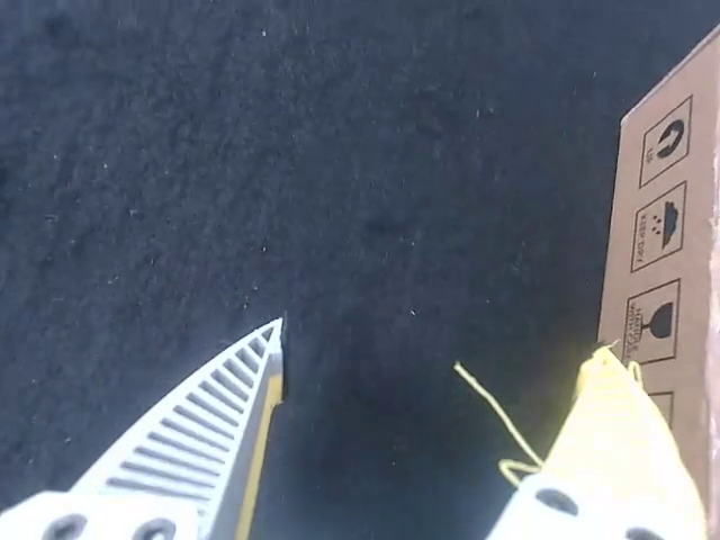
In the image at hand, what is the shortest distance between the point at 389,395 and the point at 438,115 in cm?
10.1

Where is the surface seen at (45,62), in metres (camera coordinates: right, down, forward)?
(-0.102, -0.068, 0.174)

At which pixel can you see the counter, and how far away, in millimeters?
(225, 170), 170 millimeters

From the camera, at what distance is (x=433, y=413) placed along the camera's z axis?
0.16m

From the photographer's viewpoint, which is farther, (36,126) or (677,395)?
(36,126)

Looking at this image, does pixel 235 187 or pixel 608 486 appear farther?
pixel 235 187

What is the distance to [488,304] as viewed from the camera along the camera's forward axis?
0.17 meters

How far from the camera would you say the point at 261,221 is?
0.548ft

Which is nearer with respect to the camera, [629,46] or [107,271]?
[107,271]

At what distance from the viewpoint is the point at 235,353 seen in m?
0.12

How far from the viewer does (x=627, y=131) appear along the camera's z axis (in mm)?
186

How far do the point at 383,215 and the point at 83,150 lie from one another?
3.93 inches

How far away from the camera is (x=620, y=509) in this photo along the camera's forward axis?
0.07 m

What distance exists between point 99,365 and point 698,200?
17.0cm

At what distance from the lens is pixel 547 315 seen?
0.17 metres

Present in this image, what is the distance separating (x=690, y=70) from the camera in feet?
0.50

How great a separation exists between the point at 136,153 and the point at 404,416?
4.73 inches

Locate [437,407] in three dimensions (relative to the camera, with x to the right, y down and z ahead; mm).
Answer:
(28, 44, 157)
